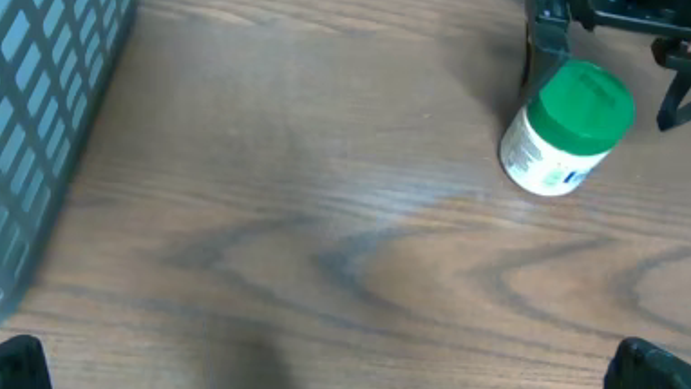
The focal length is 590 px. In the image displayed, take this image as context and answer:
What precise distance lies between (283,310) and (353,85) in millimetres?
195

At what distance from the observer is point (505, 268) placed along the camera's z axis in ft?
1.398

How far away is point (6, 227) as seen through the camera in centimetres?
30.4

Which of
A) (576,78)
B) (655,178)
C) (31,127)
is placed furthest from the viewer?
(655,178)

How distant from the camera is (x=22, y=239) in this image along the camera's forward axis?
33.1cm

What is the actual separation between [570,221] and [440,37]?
19.5 centimetres

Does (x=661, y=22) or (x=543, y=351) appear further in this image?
(x=543, y=351)

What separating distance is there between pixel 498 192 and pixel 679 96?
13.7 centimetres

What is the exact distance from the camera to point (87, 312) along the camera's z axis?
1.225 ft

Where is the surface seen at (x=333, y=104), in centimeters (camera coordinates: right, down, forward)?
(-1.0, -7.3, 47.3)

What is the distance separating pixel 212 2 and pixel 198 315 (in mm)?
278

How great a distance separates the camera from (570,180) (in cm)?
42.3

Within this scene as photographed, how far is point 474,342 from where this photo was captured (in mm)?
399

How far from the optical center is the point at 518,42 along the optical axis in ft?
1.734

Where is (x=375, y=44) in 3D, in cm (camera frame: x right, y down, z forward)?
(2.6, -13.1, 50.7)

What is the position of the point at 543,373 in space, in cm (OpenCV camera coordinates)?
(12.9, 11.7, 39.5)

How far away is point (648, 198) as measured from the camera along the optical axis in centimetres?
46.9

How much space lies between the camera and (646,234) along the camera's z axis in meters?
0.454

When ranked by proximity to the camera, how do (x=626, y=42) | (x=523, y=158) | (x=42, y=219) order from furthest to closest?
(x=626, y=42)
(x=523, y=158)
(x=42, y=219)

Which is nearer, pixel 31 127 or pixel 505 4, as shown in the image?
pixel 31 127

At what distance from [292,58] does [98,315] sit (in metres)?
0.250

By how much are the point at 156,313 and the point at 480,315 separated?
21.5cm

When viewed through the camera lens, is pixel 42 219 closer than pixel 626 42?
Yes
